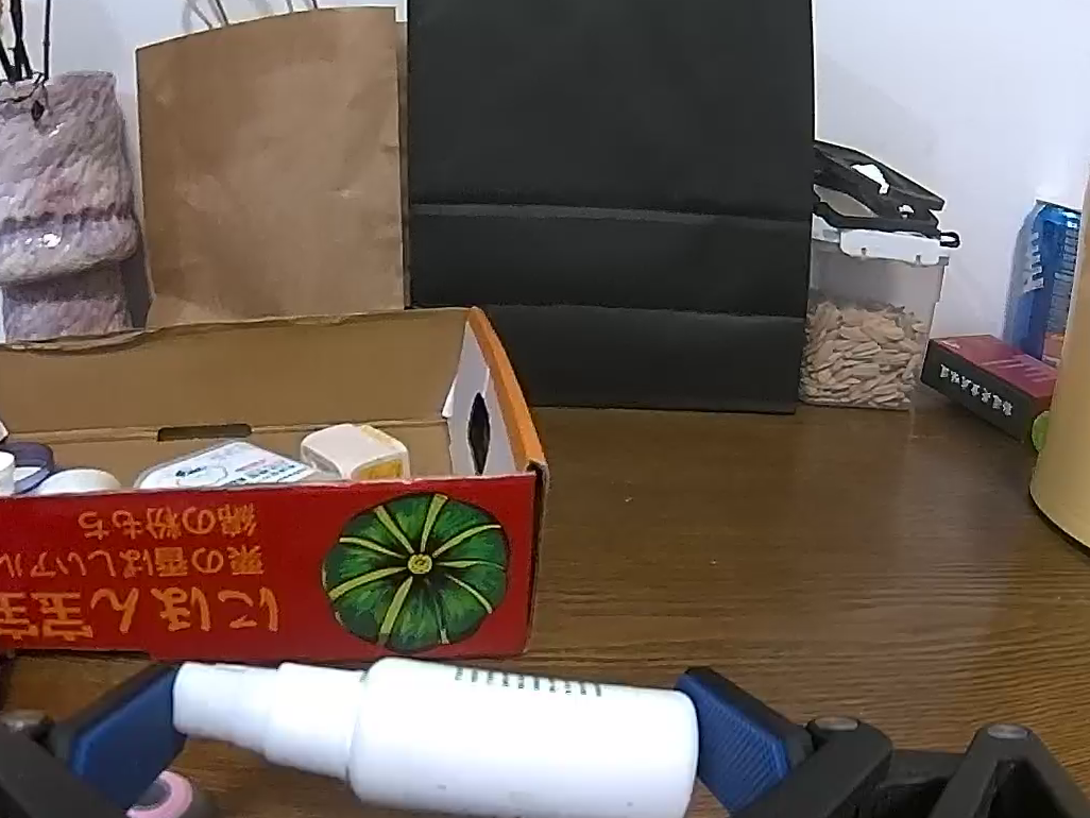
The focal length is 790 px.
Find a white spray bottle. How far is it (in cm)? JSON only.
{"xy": [461, 740], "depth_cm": 11.7}
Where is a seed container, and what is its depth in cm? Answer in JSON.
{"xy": [870, 317], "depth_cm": 46.1}
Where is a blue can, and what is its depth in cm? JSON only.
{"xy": [1044, 273], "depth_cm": 47.8}
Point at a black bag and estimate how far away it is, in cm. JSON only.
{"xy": [609, 155], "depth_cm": 43.7}
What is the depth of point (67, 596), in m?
0.248
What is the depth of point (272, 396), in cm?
45.6
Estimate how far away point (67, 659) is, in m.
0.264
